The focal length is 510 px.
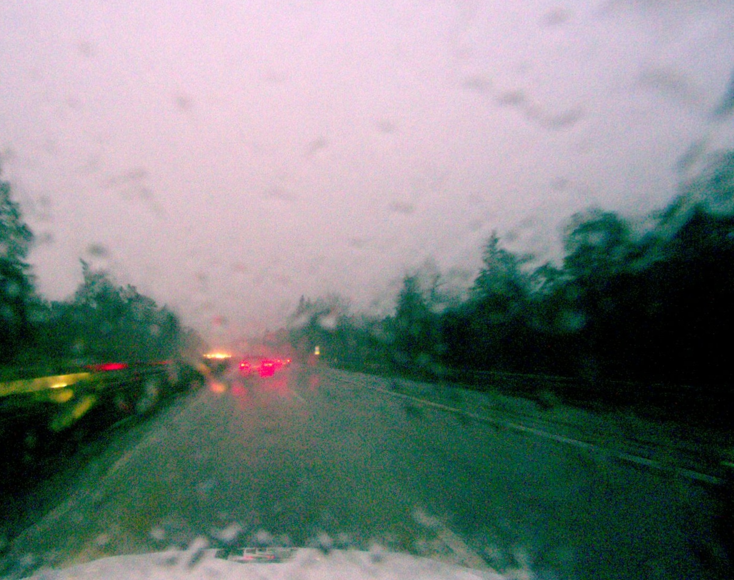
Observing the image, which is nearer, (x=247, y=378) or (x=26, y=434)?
(x=26, y=434)

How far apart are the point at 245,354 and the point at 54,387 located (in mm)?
16004

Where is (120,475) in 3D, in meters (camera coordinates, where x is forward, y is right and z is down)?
(6.07, -3.24, 2.41)

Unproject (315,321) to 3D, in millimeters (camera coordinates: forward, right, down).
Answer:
(79609, -8325, 4864)

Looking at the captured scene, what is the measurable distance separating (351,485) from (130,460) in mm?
3526

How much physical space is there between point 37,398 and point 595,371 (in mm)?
14503

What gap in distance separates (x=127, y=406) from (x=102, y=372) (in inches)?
67.7

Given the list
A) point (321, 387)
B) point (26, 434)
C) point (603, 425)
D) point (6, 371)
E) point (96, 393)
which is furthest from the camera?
point (321, 387)

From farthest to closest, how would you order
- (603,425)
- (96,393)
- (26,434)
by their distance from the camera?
1. (603,425)
2. (96,393)
3. (26,434)

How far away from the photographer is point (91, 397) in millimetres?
9802

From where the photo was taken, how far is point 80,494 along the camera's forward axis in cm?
496

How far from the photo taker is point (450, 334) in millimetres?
37631

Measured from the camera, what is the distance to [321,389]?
78.5m

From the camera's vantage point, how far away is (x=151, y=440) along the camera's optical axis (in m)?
8.54

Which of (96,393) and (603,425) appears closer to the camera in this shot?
(96,393)

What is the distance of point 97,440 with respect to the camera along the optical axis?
26.7 feet

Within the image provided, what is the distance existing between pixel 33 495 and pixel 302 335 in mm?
74914

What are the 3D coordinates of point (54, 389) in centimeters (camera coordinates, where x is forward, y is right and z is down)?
(870, -596, 184)

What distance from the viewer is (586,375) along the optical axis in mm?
15994

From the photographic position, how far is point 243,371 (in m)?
24.7

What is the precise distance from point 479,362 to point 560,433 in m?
26.2

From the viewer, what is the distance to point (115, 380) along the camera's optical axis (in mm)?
12757

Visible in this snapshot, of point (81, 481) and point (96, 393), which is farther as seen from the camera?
point (96, 393)
